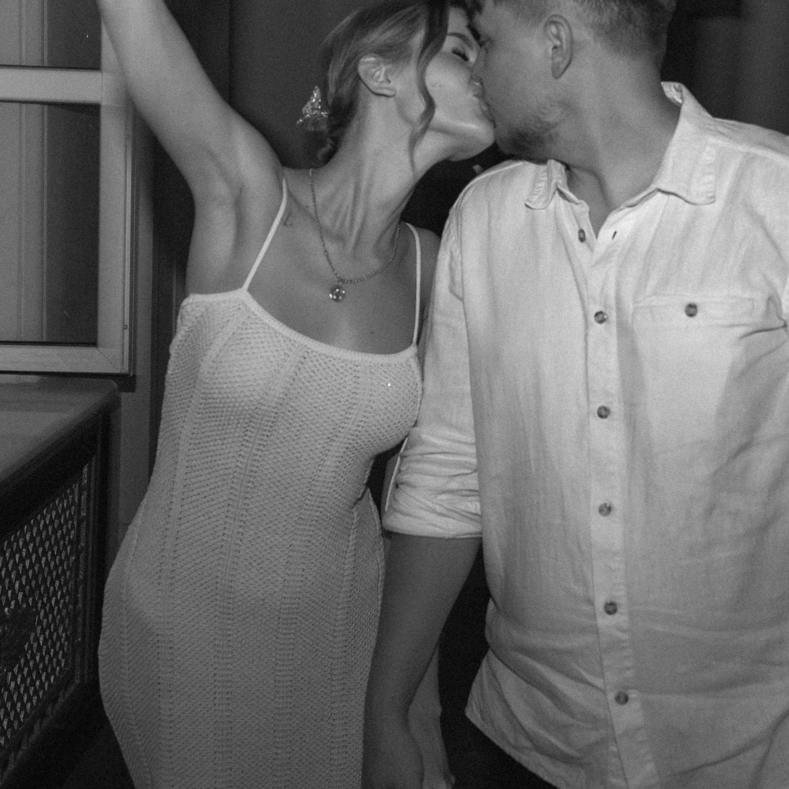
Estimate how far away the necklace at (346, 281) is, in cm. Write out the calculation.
Opposite edges: (311, 169), (338, 302)
Real size ≈ 15.4 cm
Apparent size = √((338 - 311)² + (302 - 169)²) = 136 px
Focal length ≈ 1400 px
Depth = focal length × real size / apparent size = 1400 × 15.4 / 136 = 158.5 cm
